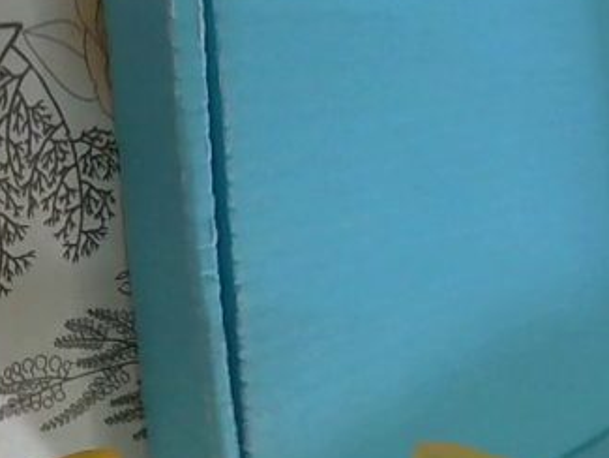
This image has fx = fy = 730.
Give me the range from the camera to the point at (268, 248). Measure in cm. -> About 11.4 cm
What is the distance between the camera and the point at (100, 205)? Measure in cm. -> About 12.6 cm
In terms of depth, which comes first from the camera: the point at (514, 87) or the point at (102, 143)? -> The point at (102, 143)
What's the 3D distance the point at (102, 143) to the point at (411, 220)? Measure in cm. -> About 5.7 cm
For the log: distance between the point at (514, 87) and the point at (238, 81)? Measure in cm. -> About 6.9 cm
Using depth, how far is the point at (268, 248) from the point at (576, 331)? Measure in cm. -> About 9.6 cm
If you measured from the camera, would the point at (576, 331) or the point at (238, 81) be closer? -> The point at (238, 81)
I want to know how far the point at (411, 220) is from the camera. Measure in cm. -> About 13.5 cm
